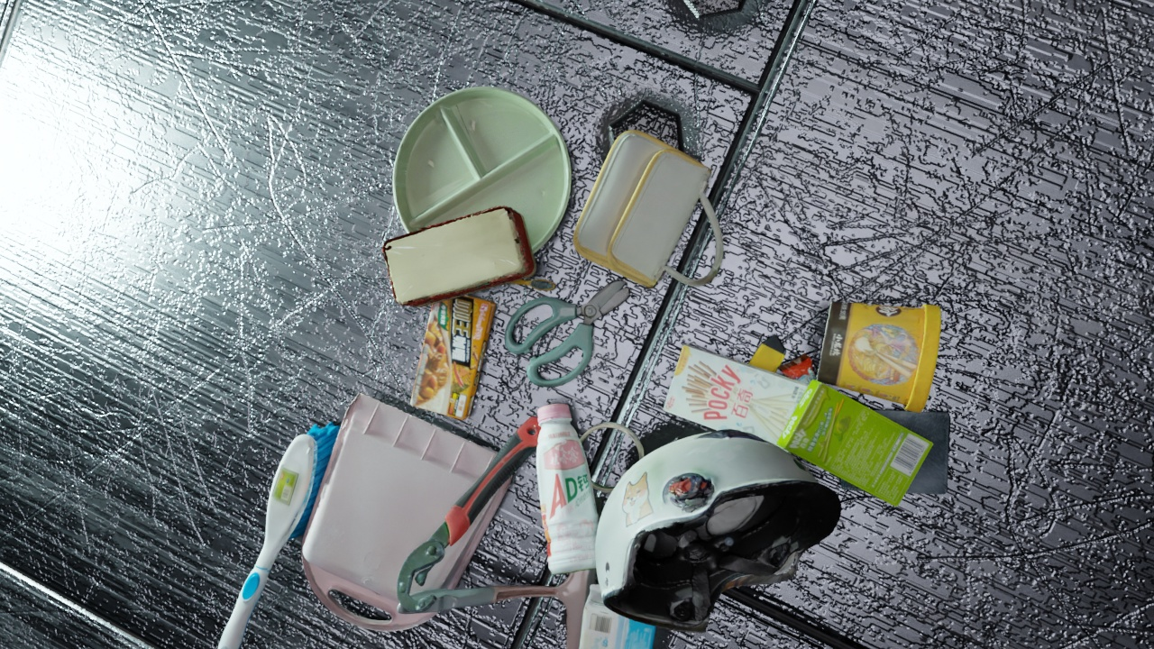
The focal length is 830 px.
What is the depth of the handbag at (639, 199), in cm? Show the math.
Edge pixels: (590, 192), (723, 251)
Actual span ≈ 17.3 cm
Span in pixels = √((723 - 590)² + (251 - 192)²) = 145 px
Depth = focal length · actual span / span in pixels = 830 · 17.3 / 145 = 99.0 cm
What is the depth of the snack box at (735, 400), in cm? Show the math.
Edge pixels: (672, 378), (791, 415)
Actual span ≈ 14.6 cm
Span in pixels = √((791 - 672)² + (415 - 378)²) = 125 px
Depth = focal length · actual span / span in pixels = 830 · 14.6 / 125 = 96.9 cm
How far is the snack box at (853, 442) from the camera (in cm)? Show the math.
Edge pixels: (792, 410), (916, 476)
Actual span ≈ 15.6 cm
Span in pixels = √((916 - 792)² + (476 - 410)²) = 140 px
Depth = focal length · actual span / span in pixels = 830 · 15.6 / 140 = 92.5 cm
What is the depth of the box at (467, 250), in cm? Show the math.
Edge pixels: (388, 275), (527, 238)
Actual span ≈ 17.1 cm
Span in pixels = √((527 - 388)² + (275 - 238)²) = 144 px
Depth = focal length · actual span / span in pixels = 830 · 17.1 / 144 = 98.6 cm
